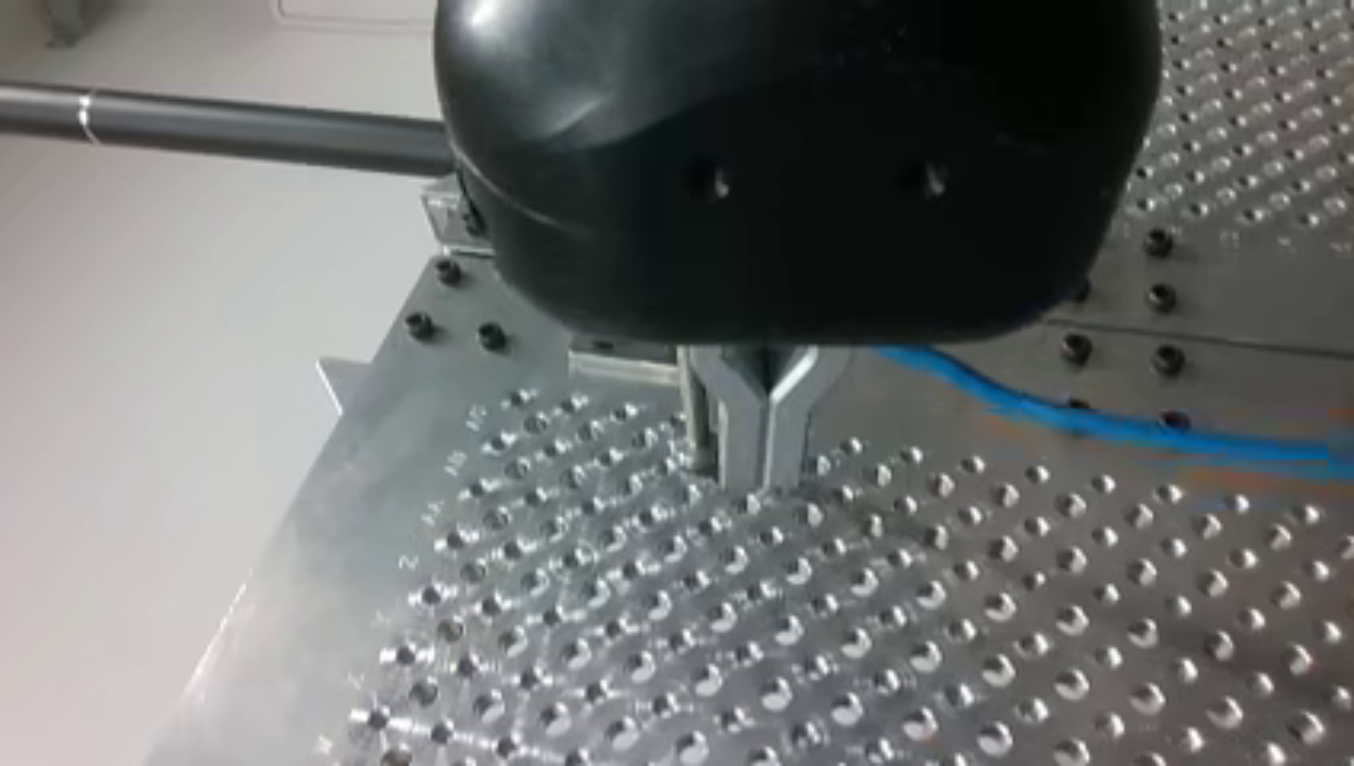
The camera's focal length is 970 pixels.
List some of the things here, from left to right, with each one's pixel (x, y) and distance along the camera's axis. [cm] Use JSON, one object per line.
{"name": "black metal tube", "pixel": [68, 113], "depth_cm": 54.0}
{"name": "black screw", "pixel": [419, 327], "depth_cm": 37.1}
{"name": "black screw", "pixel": [1077, 349], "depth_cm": 34.1}
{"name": "black screw", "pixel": [1157, 244], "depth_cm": 37.1}
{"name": "black screw", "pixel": [1163, 298], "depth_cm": 35.4}
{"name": "black screw", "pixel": [1167, 359], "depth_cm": 33.6}

